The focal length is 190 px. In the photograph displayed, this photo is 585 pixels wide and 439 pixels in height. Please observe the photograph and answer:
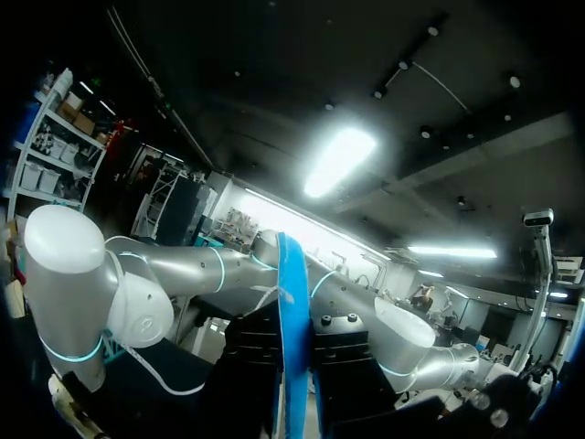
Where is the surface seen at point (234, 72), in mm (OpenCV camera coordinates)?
(-706, -1689, 1590)

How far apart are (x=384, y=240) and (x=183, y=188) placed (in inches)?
164.23

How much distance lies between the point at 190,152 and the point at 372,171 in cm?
395.5

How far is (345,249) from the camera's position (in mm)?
4673

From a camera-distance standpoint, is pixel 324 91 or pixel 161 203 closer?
pixel 324 91

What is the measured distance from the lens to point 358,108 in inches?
60.90

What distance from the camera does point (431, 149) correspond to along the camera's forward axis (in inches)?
57.93

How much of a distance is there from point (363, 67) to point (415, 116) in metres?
0.624

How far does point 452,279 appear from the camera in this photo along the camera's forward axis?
392.4cm

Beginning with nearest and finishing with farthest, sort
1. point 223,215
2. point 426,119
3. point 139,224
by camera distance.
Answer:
point 426,119
point 139,224
point 223,215

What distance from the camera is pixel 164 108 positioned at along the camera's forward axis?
2458 millimetres

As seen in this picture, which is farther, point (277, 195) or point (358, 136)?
point (277, 195)

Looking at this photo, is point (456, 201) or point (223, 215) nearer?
point (456, 201)

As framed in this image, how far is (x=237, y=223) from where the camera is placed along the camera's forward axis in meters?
4.391

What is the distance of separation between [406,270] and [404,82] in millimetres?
4917

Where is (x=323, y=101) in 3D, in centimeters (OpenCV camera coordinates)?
(25.7, -122.4, 166.0)

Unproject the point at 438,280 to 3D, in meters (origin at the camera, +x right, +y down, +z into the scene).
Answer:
(3.984, 1.600, 4.253)

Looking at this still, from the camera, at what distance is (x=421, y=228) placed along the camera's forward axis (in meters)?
3.008

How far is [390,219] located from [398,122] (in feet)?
7.187

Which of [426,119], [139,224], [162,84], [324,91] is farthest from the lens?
[139,224]

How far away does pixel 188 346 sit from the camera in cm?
116.6

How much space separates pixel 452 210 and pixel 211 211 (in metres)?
4.816

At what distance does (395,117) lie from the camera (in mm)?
1425
